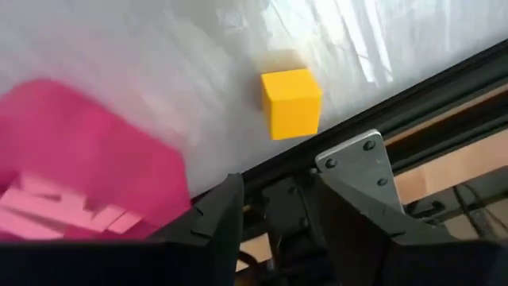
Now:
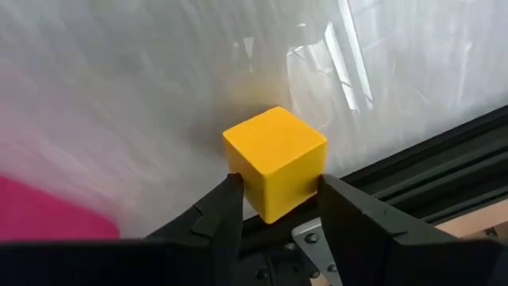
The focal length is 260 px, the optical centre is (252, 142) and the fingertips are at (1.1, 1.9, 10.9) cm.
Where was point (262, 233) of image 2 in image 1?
[293, 161]
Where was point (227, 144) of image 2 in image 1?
[261, 82]
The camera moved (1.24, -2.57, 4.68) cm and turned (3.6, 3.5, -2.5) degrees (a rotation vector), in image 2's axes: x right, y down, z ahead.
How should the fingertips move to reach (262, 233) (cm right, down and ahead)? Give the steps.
Match in image 1: (293, 161)
Lens distortion: small
Corrected for the turn = (293, 161) rotated by (-3.6, -3.5, 2.5) degrees = (276, 179)
Shift in y = 179 - 233 = -54 px
Pixels from centre = 179 - 142 = 37 px
Depth = (focal length * move down - pixels from centre * move ahead) / shift = (260 * (-2.57) - 37 * 4.68) / (-54) = (-668.2 - 173.16) / (-54) = -841.36 / (-54) = 15.6 cm
Right of the camera = (x - centre x) * depth / focal length = (262 - 252) * 15.6 / 260 = 0.6 cm
Down from the camera = (y - centre y) * depth / focal length = (233 - 142) * 15.6 / 260 = 5.5 cm
From the fingertips = (right, down, depth) - fingertips = (0.6, 5.5, 15.6) - (1.1, 1.9, 10.9) = (-0.5, 3.6, 4.7) cm
Between the fingers? no
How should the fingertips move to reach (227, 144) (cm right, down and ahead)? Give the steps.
Match in image 1: (261, 82)
Lens distortion: small
Corrected for the turn = (261, 82) rotated by (-3.6, -3.5, 2.5) degrees = (247, 99)
Shift in y = 99 - 144 = -45 px
Pixels from centre = 99 - 142 = -43 px
Depth = (focal length * move down - pixels from centre * move ahead) / shift = (260 * (-2.57) - (-43) * 4.68) / (-45) = (-668.2 - (-201.24)) / (-45) = -466.96 / (-45) = 10.4 cm
Right of the camera = (x - centre x) * depth / focal length = (227 - 252) * 10.4 / 260 = -1.0 cm
Down from the camera = (y - centre y) * depth / focal length = (144 - 142) * 10.4 / 260 = 0.1 cm
From the fingertips = (right, down, depth) - fingertips = (-1.0, 0.1, 10.4) - (1.1, 1.9, 10.9) = (-2.1, -1.8, -0.5) cm
Between the fingers? no
